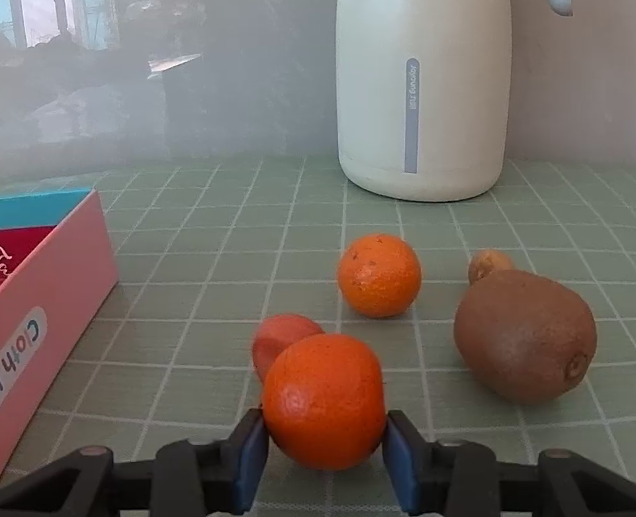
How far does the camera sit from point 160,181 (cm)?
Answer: Somewhere near 39.4 centimetres.
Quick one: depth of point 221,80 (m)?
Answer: Close to 0.422 metres.
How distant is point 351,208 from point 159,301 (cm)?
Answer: About 14.5 centimetres apart.
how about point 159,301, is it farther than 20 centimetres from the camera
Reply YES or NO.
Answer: YES
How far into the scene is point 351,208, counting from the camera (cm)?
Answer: It's about 33.0 centimetres away.
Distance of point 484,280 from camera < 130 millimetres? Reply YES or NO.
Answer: NO
